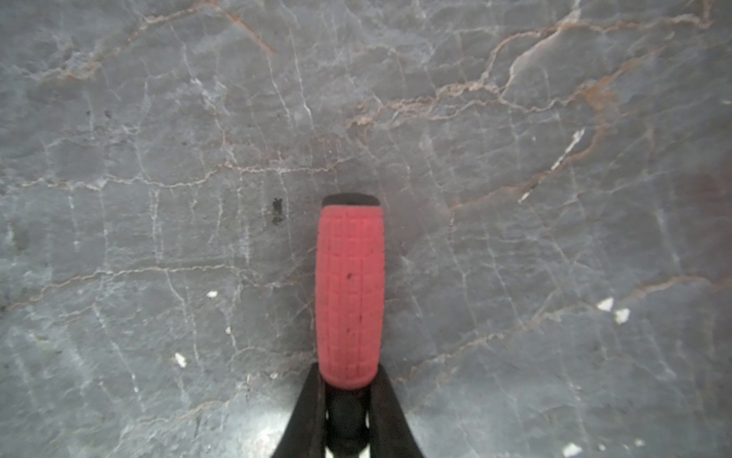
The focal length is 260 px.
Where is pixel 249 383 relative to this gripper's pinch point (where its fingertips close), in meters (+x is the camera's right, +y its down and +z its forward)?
(-0.038, 0.005, 0.003)

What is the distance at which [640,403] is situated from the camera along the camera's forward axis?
3.85 inches

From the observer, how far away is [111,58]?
0.095 meters

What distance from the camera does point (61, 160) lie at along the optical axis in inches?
3.78

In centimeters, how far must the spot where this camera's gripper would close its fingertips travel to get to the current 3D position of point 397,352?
2.0

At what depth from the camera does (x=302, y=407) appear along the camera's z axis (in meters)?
0.065

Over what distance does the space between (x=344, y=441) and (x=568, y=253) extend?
0.098m

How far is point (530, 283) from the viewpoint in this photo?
0.097m

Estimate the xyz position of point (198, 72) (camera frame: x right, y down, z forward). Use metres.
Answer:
(-0.056, -0.054, 0.095)

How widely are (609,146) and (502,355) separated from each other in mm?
83

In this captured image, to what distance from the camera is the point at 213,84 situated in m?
0.095

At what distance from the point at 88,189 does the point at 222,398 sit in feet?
0.292

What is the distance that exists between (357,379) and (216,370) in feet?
0.198

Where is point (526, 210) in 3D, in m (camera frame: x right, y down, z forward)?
(0.066, -0.006, 0.096)

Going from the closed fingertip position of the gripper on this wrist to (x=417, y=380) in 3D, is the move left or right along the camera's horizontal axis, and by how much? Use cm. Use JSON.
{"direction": "right", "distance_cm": 2.6}

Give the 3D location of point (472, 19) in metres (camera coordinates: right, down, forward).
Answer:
(0.045, -0.072, 0.095)

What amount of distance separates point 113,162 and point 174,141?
0.024 m

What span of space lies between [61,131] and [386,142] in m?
0.121

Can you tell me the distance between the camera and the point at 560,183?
96mm

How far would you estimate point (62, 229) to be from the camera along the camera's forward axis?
0.097 m

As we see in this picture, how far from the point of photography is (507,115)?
0.095 metres

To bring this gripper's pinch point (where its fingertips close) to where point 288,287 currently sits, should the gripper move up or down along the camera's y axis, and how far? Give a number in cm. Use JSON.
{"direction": "up", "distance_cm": 2.9}
